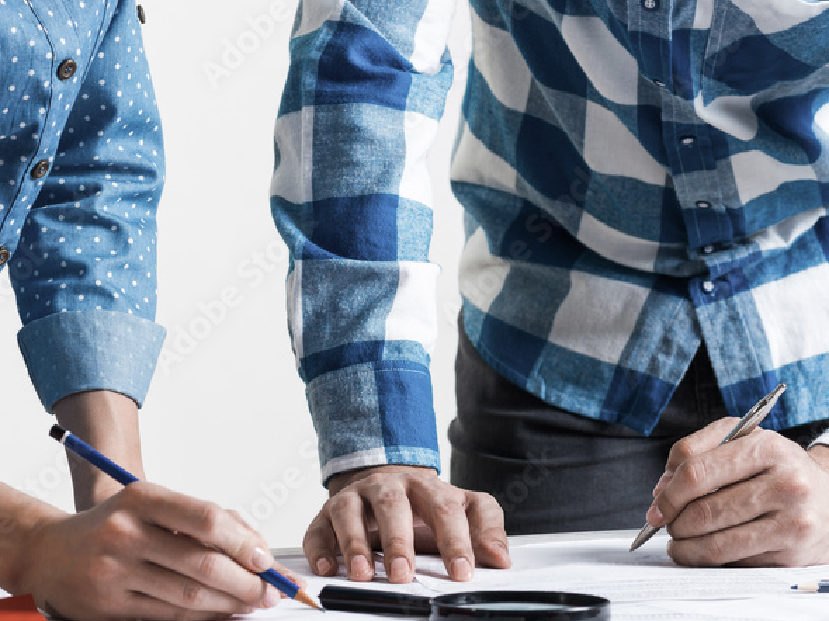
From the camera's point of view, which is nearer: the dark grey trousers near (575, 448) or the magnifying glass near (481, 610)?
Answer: The magnifying glass
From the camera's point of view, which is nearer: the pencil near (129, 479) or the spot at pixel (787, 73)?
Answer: The pencil near (129, 479)
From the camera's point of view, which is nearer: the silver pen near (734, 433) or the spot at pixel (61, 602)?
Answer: The spot at pixel (61, 602)
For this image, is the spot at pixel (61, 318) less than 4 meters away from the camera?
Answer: Yep
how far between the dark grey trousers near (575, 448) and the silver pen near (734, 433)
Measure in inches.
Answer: Around 11.3 inches
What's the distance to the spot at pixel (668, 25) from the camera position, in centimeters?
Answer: Around 148.8 centimeters
